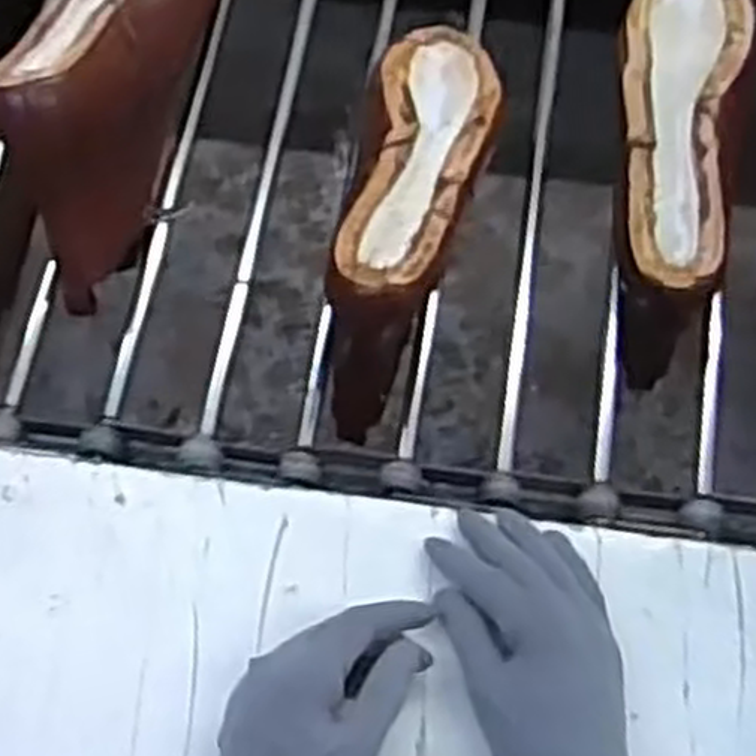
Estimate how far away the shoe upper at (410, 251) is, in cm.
72.2
